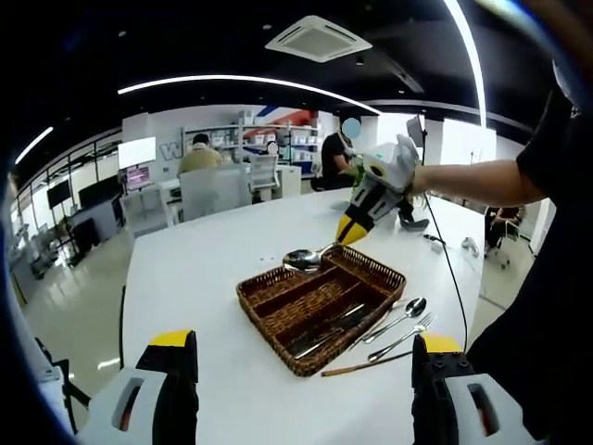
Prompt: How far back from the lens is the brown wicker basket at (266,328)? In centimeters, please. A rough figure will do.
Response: 32 cm.

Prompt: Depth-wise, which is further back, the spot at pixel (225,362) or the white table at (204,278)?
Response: The white table at (204,278).

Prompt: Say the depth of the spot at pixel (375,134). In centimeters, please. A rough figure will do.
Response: 491 cm.

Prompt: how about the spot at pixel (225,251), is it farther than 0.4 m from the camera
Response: Yes.

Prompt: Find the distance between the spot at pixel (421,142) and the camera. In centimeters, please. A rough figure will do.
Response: 168 cm.

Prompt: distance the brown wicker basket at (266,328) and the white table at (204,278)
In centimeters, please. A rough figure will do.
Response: 30 cm.

